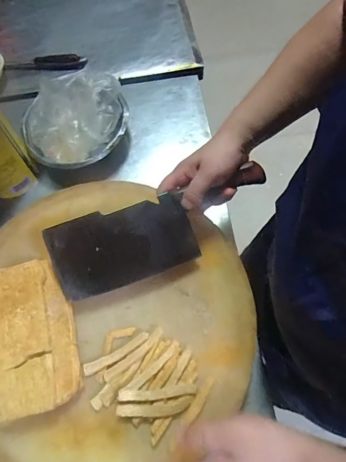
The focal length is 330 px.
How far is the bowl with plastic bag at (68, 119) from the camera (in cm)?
60.4
